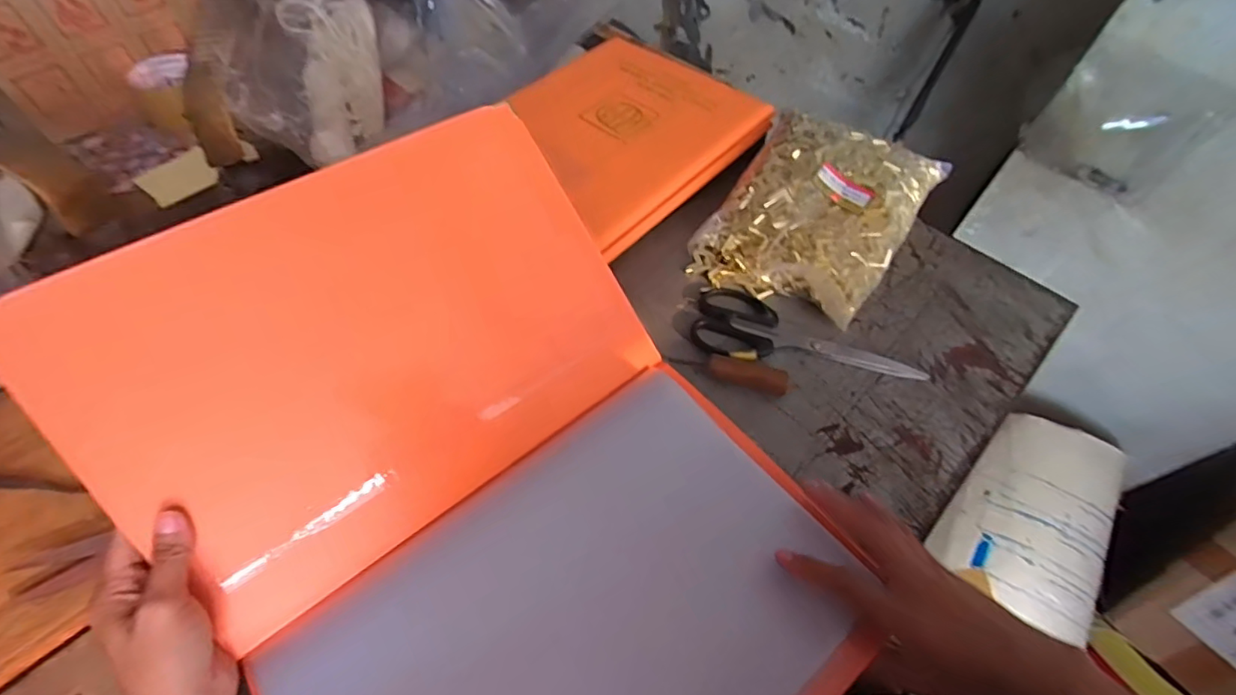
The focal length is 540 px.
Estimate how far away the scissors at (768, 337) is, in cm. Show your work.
Edge pixels: (688, 333), (929, 376)
Physical size parallel to the image plane ~ 21.1 cm
Size in the image = sqrt((929 - 688)**2 + (376 - 333)**2) = 245 px
Depth = focal length * physical size / size in the image = 540 * 21.1 / 245 = 46.5 cm
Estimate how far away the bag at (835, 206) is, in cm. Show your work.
Edge pixels: (686, 271), (949, 165)
Physical size parallel to the image plane ~ 27.9 cm
Size in the image = sqrt((949 - 686)**2 + (271 - 165)**2) = 284 px
Depth = focal length * physical size / size in the image = 540 * 27.9 / 284 = 53.0 cm
